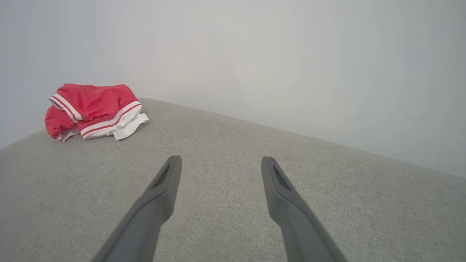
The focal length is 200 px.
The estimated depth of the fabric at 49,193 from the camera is 28 cm.
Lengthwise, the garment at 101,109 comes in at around 18 cm.
